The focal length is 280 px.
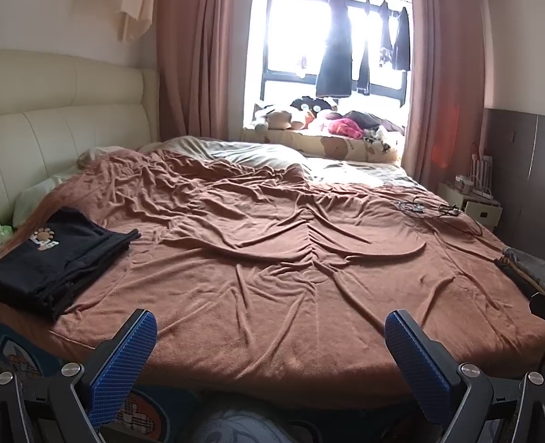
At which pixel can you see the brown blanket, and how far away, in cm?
[288, 268], 57.2 cm

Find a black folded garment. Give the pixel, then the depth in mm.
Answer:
(51, 257), 435 mm

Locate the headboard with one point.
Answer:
[20, 143]

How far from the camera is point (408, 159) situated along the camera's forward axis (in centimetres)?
176.7

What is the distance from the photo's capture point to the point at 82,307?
37.6cm

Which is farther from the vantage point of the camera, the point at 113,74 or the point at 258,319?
the point at 113,74

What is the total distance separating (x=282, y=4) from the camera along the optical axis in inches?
74.85

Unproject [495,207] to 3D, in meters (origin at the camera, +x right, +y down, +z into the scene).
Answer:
(1.550, -0.115, 1.441)

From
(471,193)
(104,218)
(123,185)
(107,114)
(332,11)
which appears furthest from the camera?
(332,11)

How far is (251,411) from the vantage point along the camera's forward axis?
0.292 m

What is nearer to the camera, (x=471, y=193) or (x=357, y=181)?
(x=357, y=181)

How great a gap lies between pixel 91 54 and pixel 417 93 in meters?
2.080

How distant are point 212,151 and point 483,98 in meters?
2.135

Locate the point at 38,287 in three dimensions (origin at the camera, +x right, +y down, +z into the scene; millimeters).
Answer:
(-377, 103, 312)

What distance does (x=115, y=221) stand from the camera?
2.358 feet

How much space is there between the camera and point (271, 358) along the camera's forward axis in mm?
343

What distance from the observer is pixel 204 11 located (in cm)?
141.8

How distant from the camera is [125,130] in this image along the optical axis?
1.364m

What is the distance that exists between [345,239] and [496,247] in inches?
23.74

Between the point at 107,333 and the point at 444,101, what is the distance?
2.232 metres
